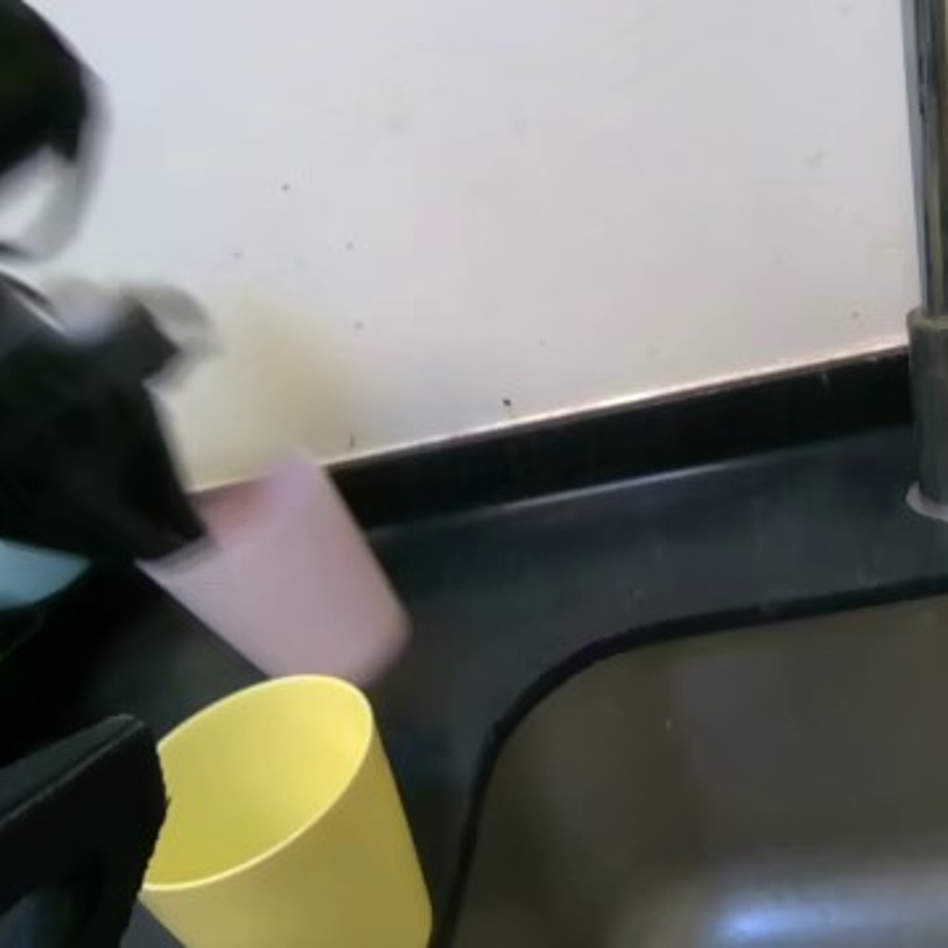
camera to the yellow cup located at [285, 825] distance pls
about 10.6 inches

